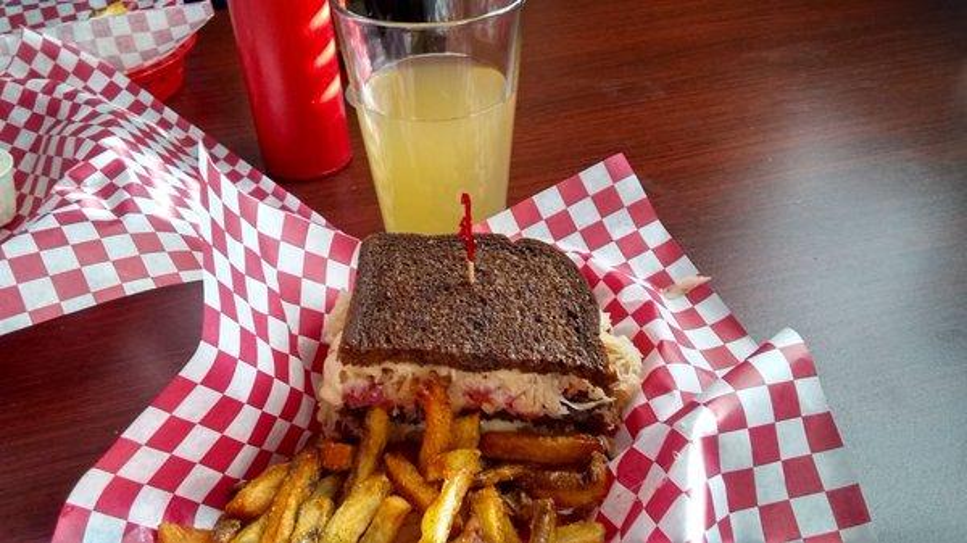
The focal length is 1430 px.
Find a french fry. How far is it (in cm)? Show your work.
Location: (540, 447)
Edges: (481, 445), (603, 450)
Size in pixels = sqrt((603 - 481)^2 + (450 - 445)^2) = 122 px
True size ≈ 5.5 cm
Distance = focal length * true size / size in pixels = 1430 * 5.5 / 122 = 64.5 cm
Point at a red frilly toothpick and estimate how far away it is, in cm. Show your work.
Location: (468, 236)
Edges: (464, 192), (473, 282)
Size in pixels = sqrt((473 - 464)^2 + (282 - 192)^2) = 90 px
True size ≈ 4.3 cm
Distance = focal length * true size / size in pixels = 1430 * 4.3 / 90 = 68.3 cm
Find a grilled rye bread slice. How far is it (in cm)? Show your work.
Location: (474, 315)
Edges: (355, 292), (597, 324)
Size in pixels = sqrt((597 - 355)^2 + (324 - 292)^2) = 244 px
True size ≈ 11.6 cm
Distance = focal length * true size / size in pixels = 1430 * 11.6 / 244 = 68.0 cm
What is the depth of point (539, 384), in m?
0.66
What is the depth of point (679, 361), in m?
0.69
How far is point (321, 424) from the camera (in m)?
0.68
